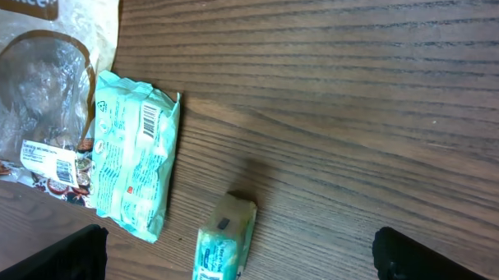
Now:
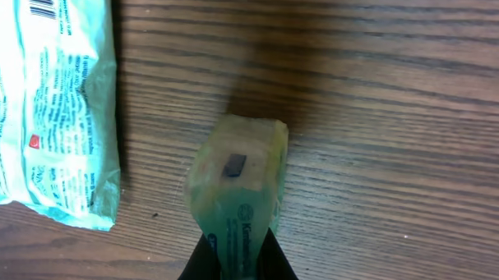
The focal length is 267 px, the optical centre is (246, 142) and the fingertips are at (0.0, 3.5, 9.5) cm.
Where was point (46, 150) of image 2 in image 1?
[134, 195]
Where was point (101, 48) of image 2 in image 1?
[169, 152]
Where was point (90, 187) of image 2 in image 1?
[150, 217]
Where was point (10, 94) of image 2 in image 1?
[123, 165]
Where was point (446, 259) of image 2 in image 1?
out of view
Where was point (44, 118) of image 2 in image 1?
[137, 180]
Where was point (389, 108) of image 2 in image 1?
[307, 201]
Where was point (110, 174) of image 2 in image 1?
[161, 211]
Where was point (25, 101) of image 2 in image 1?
[130, 169]
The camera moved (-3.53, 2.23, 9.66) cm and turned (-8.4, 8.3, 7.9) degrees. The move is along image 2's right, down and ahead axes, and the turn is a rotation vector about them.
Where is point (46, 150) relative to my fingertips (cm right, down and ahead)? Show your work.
In image 1: (134, 195)
Lens distortion: small
Without the rotation = (134, 195) rotated by (8.4, -8.3, -7.9) degrees = (95, 176)
Disparity in x = 95 − 46 = 49 px
Pixels from centre = 95 − 246 = -151 px
Depth = (focal length × move right − pixels from centre × move ahead) ÷ disparity = (267 × (-3.53) − (-151) × 9.66) ÷ 49 = (-942.51 − (-1458.66)) ÷ 49 = 516.15 ÷ 49 = 10.5 cm
Right of the camera = (x − centre x) × depth ÷ focal length = (46 − 246) × 10.5 ÷ 267 = -7.9 cm
Down from the camera = (y − centre y) × depth ÷ focal length = (150 − 142) × 10.5 ÷ 267 = 0.3 cm
Offset = (right, down, depth) − fingertips = (-7.9, 0.3, 10.5) − (0.0, 3.5, 9.5) = (-7.9, -3.2, 1.0) cm
If I closed now, would that point be between the fingertips? no
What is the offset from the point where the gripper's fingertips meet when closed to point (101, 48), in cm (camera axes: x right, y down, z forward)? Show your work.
In image 1: (169, 152)
Lens distortion: small
Without the rotation = (169, 152) rotated by (8.4, -8.3, -7.9) degrees = (124, 126)
Disparity in y = 126 − 48 = 78 px
Pixels from centre = 126 − 142 = -16 px
Depth = (focal length × move down − pixels from centre × move ahead) ÷ disparity = (267 × 2.23 − (-16) × 9.66) ÷ 78 = (595.41 − (-154.56)) ÷ 78 = 749.97 ÷ 78 = 9.6 cm
Right of the camera = (x − centre x) × depth ÷ focal length = (101 − 246) × 9.6 ÷ 267 = -5.2 cm
Down from the camera = (y − centre y) × depth ÷ focal length = (48 − 142) × 9.6 ÷ 267 = -3.4 cm
Offset = (right, down, depth) − fingertips = (-5.2, -3.4, 9.6) − (0.0, 3.5, 9.5) = (-5.2, -6.9, 0.1) cm
If I closed now, would that point be between the fingertips? no
